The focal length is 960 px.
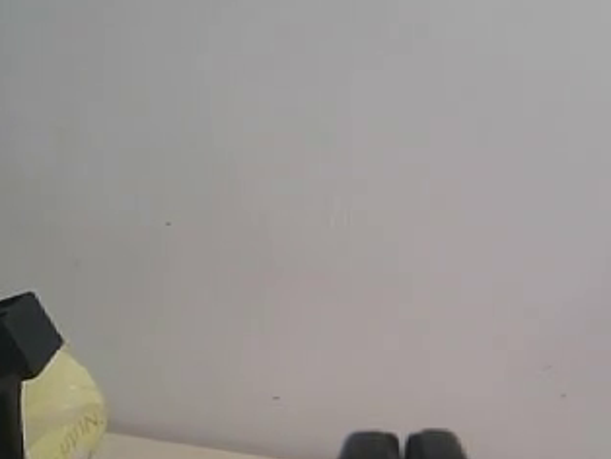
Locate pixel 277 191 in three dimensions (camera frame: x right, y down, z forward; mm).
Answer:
(-20, -27, 698)

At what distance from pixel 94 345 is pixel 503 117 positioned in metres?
0.35

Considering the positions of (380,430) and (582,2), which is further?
(380,430)

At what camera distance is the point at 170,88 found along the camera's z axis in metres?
0.69

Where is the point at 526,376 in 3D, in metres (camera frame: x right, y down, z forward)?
(0.166, 0.111, 0.709)

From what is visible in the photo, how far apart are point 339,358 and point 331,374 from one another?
14mm

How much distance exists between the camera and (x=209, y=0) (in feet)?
2.21

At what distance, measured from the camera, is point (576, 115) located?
0.66m

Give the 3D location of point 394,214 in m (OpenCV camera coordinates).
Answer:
(0.064, -0.011, 0.691)

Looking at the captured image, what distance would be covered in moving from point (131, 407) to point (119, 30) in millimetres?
283

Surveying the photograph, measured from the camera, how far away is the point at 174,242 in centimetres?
71.6

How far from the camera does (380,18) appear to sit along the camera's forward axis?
0.66m

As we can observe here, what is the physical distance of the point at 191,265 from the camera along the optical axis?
2.357 ft

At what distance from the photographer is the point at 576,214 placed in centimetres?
67.5

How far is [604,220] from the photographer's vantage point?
0.67m

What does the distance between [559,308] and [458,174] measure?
0.13 m

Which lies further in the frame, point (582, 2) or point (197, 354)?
point (197, 354)

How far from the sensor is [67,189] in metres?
0.72

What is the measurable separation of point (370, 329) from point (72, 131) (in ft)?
0.85

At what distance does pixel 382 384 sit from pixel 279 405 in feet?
0.27
